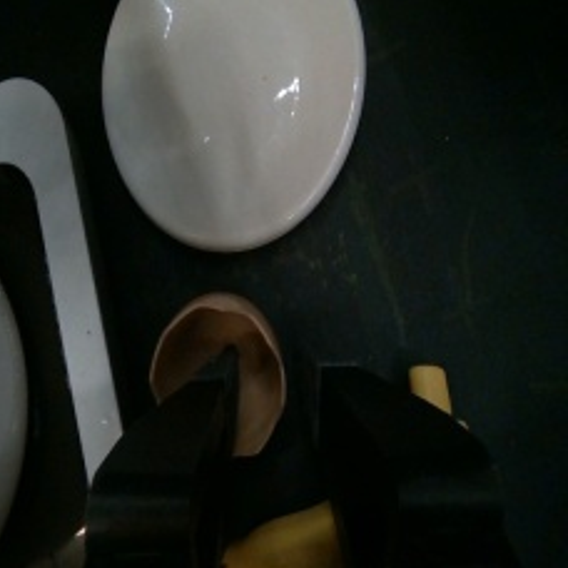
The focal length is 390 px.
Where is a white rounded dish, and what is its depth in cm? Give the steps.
Location: (230, 118)
Endpoints: (105, 123), (357, 123)
Apparent span = 357 - 105 = 252 px
True span ≈ 9.4 cm
Depth = focal length * true span / apparent span = 390 * 9.4 / 252 = 14.5 cm
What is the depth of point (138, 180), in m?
0.147
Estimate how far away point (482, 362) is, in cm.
13.9
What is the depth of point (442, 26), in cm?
15.0
